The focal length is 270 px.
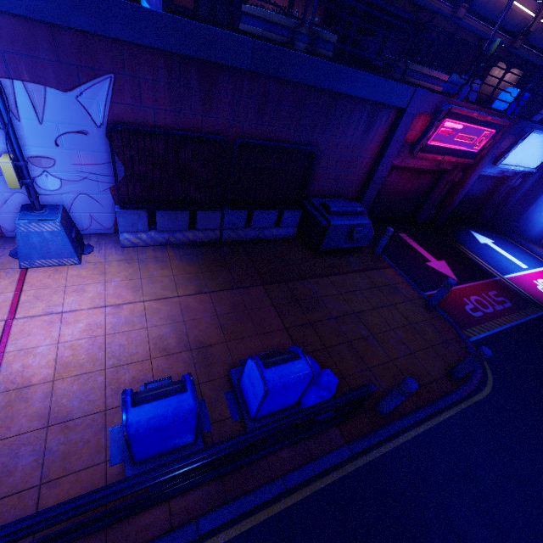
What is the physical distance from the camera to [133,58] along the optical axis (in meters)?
5.05

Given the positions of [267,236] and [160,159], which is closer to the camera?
[160,159]

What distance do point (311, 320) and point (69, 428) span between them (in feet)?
15.6

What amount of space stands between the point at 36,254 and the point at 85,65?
12.3 feet

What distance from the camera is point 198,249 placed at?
7.49 meters

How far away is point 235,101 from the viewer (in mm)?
6203

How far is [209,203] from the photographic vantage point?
25.2 ft

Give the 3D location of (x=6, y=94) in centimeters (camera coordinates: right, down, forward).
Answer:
(-461, -308, 472)

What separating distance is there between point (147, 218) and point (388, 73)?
7.23m

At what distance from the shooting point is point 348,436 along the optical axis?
4664mm

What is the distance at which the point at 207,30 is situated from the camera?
16.3 ft

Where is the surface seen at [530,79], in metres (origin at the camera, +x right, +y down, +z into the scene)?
(16.32, -12.10, 17.09)

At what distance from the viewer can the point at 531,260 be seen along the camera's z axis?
1282 cm

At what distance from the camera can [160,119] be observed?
19.2 feet

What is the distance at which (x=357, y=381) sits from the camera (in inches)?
217

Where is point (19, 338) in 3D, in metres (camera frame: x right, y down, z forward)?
(-4.28, 1.14, 4.61)

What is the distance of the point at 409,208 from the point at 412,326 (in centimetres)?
745

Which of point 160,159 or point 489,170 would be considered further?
point 489,170

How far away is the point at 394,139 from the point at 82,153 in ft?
27.4

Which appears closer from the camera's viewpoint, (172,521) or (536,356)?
(172,521)

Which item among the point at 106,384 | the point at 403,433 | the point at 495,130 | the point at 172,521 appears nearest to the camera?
the point at 172,521

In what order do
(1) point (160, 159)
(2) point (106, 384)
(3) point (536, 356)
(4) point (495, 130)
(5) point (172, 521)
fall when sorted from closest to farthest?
(5) point (172, 521)
(2) point (106, 384)
(1) point (160, 159)
(3) point (536, 356)
(4) point (495, 130)

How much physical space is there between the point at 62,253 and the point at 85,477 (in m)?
4.37
